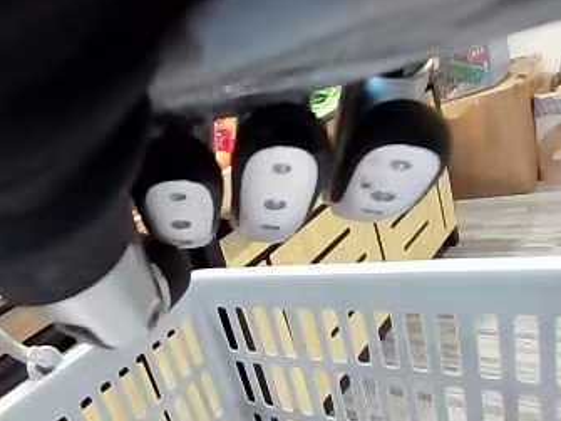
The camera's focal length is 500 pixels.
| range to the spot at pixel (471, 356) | 25.3 centimetres. |
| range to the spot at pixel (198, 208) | 9.6 centimetres. |
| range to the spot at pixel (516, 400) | 25.3 centimetres. |
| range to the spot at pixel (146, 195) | 9.0 centimetres. |
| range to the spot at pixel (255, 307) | 31.0 centimetres. |
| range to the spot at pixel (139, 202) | 9.3 centimetres. |
